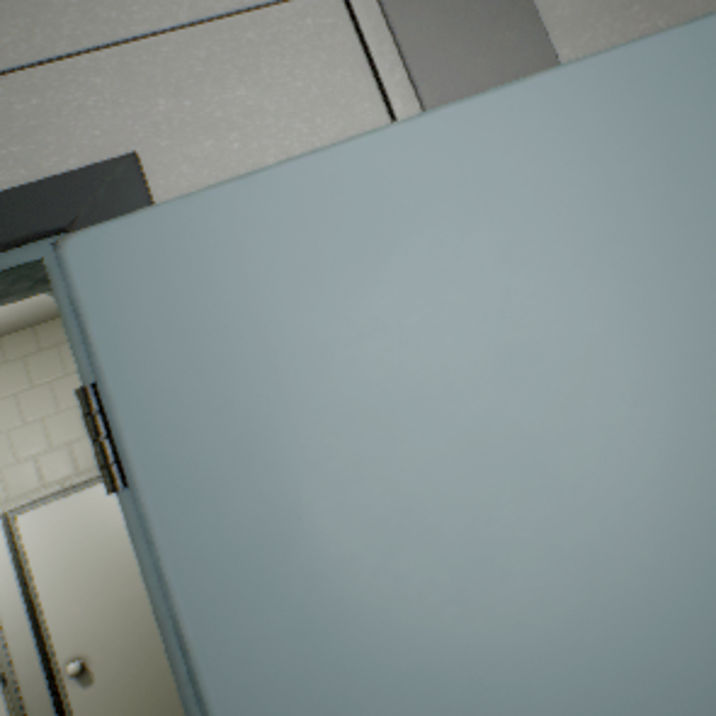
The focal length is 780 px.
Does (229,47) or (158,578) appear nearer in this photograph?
(158,578)

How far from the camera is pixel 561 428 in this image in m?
1.26

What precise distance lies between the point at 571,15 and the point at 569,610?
3.75ft

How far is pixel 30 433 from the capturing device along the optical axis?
251 inches

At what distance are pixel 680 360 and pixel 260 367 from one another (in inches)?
27.4

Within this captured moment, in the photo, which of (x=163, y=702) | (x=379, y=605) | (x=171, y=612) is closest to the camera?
(x=379, y=605)

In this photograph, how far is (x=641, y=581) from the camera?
1.24 metres

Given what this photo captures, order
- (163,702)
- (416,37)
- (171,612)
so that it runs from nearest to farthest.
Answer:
(171,612) → (416,37) → (163,702)

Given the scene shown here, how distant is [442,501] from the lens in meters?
1.27

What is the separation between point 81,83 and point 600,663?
134cm

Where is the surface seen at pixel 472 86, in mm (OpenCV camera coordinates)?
(226, -536, 1450)

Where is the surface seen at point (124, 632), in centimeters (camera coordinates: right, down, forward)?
(-131, 156, 508)

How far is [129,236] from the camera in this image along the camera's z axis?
52.5 inches

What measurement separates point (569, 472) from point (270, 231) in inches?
24.8

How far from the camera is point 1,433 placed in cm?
637

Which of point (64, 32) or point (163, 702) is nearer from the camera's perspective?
point (64, 32)

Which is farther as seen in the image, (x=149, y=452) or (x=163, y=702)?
(x=163, y=702)

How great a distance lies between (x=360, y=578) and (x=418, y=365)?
0.34m

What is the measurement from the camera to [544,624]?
1.24 meters

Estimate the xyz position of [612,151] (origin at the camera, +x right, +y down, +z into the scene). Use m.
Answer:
(0.45, -0.37, 1.29)

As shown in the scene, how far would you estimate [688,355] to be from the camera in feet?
4.11

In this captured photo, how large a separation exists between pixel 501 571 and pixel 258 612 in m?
0.37

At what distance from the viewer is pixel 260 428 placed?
4.25ft
